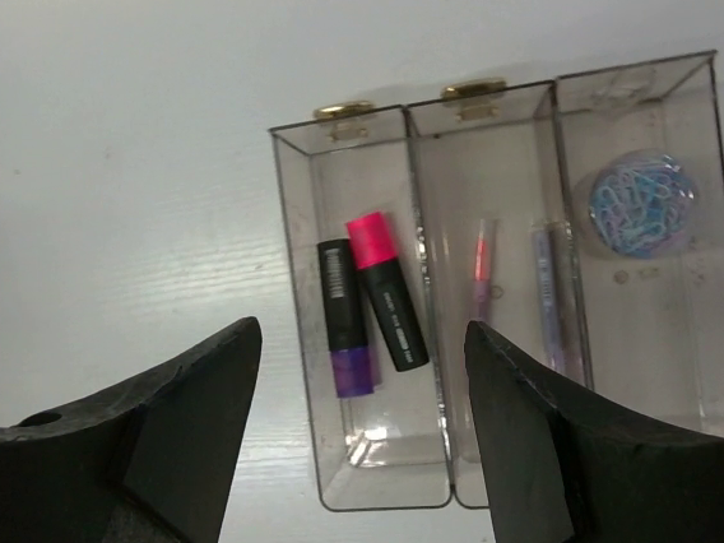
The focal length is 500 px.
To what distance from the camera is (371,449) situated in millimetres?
348

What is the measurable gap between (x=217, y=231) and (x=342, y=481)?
199 millimetres

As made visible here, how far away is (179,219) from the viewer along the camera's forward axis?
14.65 inches

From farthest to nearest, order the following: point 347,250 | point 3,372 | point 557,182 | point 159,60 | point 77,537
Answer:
1. point 3,372
2. point 159,60
3. point 347,250
4. point 557,182
5. point 77,537

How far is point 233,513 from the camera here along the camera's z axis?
0.369 metres

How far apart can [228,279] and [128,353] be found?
10.0 cm

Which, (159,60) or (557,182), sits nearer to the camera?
(557,182)

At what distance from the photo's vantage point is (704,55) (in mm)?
242

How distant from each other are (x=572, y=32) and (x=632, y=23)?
37mm

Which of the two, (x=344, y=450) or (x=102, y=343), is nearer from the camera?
(x=344, y=450)

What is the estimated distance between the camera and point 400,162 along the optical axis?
34.0cm

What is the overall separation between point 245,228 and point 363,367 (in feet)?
0.427

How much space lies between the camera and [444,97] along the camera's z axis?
0.888 ft

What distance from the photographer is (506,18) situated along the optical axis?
323 mm

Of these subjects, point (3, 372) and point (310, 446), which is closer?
point (310, 446)

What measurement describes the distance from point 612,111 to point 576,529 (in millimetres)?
310

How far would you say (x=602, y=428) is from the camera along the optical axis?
70 millimetres

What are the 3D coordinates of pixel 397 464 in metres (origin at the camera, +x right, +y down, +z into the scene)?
(0.024, 0.133, 0.344)

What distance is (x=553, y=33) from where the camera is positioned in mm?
317

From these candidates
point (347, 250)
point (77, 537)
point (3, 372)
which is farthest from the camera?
point (3, 372)

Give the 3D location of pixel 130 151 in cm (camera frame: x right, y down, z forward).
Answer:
(-17.4, -9.0, 37.9)

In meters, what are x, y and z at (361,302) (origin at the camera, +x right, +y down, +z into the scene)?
(0.000, 0.021, 0.340)

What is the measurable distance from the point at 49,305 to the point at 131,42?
8.32 inches
